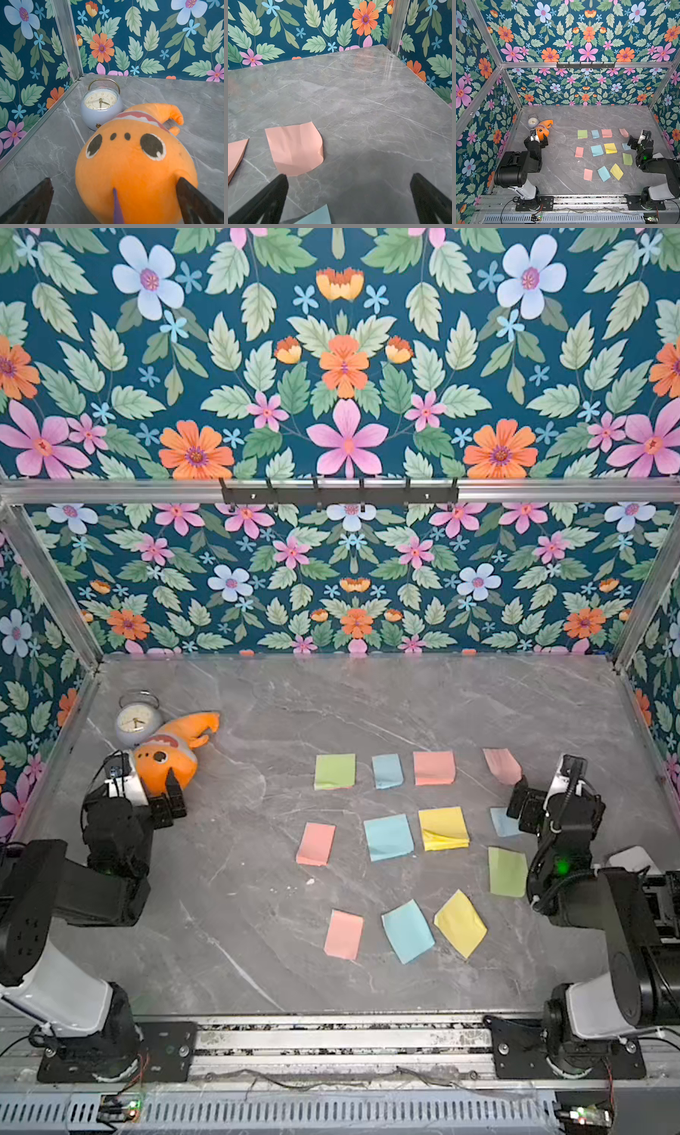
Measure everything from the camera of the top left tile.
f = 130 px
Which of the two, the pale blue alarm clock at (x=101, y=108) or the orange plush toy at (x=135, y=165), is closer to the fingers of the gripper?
The orange plush toy
